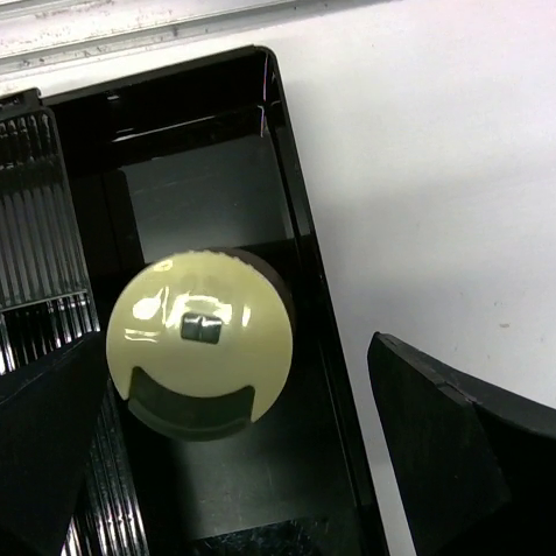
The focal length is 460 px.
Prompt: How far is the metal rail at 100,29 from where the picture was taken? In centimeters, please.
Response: 24.7

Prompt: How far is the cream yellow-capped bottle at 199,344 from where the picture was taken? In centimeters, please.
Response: 11.4

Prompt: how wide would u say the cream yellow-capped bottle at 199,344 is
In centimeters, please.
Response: 4.6

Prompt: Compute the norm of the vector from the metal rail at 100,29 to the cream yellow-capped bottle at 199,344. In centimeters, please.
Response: 21.1

